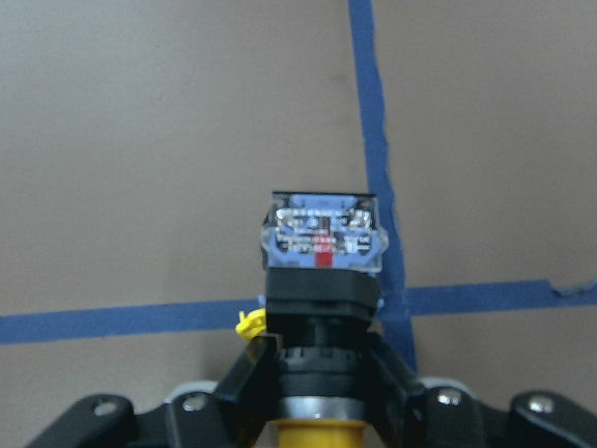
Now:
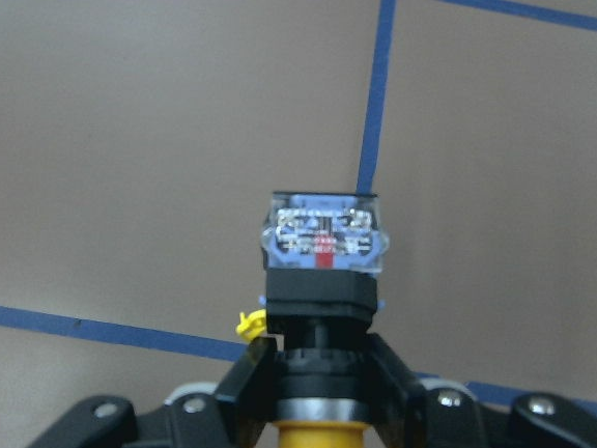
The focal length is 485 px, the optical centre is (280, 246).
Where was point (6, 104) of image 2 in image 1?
out of view
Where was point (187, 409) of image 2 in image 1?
on the gripper
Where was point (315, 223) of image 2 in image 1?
moved
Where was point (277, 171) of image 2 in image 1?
[241, 57]
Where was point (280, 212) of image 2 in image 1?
moved
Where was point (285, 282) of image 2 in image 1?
moved
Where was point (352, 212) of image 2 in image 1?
moved
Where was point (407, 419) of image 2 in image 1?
on the gripper
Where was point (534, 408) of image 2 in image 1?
on the gripper
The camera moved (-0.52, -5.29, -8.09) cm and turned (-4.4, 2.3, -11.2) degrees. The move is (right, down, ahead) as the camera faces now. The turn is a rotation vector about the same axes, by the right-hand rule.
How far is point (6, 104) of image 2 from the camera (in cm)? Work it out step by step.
Match in image 1: out of view, so can't triangulate
Depth by eye ≈ 27.3 cm
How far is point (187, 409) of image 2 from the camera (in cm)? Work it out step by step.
Match in image 1: it moves with the camera, so can't triangulate
Depth by eye ≈ 10.7 cm
